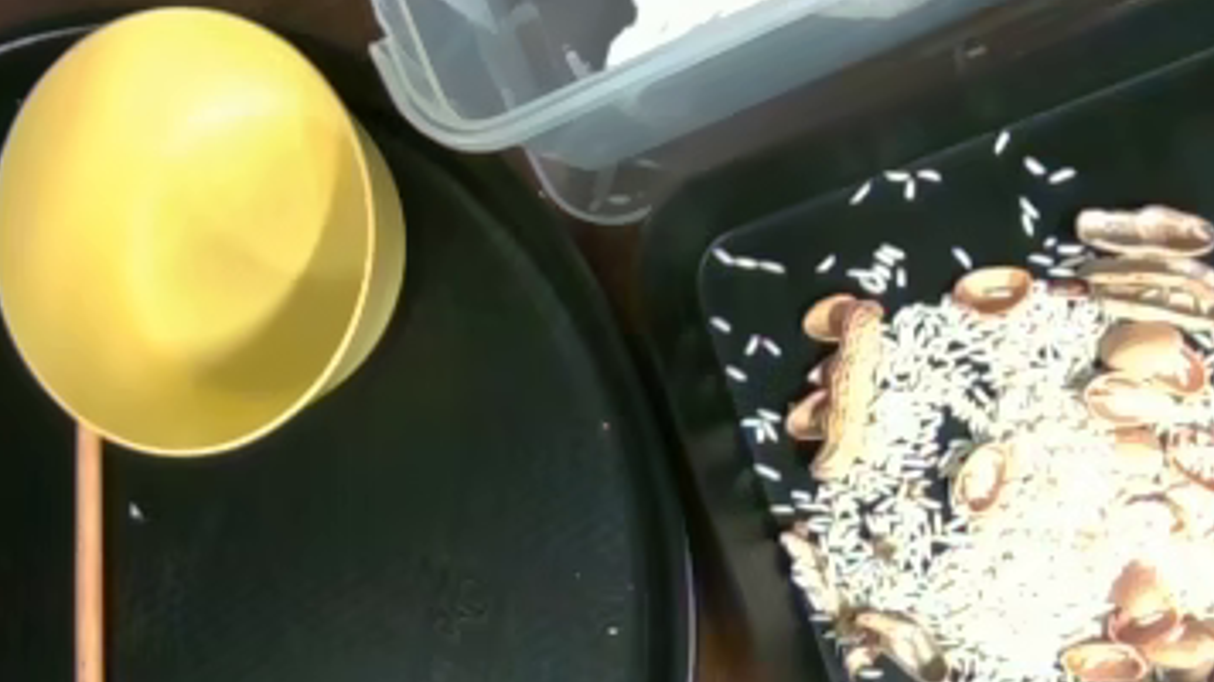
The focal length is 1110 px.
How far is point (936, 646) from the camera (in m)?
0.298
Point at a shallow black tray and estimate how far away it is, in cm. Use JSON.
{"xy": [400, 595], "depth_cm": 33.6}
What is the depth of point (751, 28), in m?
0.208
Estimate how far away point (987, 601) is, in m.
0.294
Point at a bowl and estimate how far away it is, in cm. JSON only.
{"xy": [196, 216], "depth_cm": 34.2}
